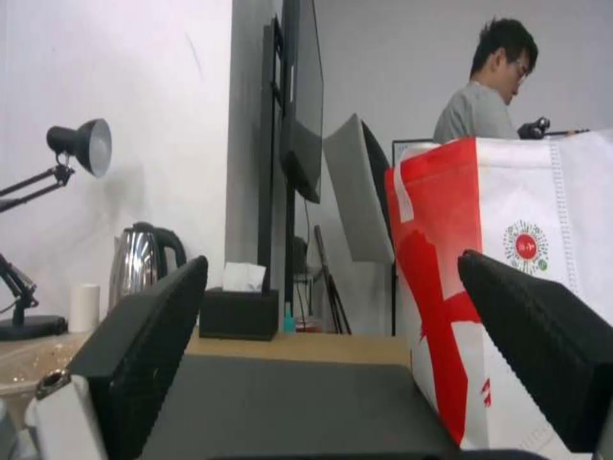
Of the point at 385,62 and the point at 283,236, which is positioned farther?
the point at 385,62

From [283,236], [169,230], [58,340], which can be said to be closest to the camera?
[58,340]

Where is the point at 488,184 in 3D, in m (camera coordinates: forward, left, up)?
(0.357, -0.206, 0.042)

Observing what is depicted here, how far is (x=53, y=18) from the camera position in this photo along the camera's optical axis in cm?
108.2

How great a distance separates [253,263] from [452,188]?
3.096 feet

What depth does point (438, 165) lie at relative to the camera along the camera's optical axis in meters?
0.384

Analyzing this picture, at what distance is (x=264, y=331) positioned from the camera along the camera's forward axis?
2.792 feet

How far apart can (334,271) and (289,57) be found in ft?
9.194

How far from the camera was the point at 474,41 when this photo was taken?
3.194 meters

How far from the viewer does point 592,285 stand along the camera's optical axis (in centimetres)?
33.2

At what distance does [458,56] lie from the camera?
10.702 ft

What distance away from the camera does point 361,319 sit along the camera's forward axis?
11.639ft

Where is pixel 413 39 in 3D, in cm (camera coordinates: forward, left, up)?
(336.7, -113.4, 157.5)

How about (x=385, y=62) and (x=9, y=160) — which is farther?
(x=385, y=62)

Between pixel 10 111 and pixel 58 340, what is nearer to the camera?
pixel 58 340

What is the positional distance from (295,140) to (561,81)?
3449 millimetres

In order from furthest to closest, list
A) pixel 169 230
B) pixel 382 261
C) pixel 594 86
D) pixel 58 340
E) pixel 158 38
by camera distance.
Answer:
pixel 594 86
pixel 382 261
pixel 158 38
pixel 169 230
pixel 58 340

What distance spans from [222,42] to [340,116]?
102.98 inches

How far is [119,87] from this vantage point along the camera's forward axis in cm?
104.3

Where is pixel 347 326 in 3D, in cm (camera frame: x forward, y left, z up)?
(299.1, -37.0, -67.9)

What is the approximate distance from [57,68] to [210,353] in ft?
3.210

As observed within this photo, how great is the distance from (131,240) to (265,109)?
1.778 ft

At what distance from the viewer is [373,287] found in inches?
139.00
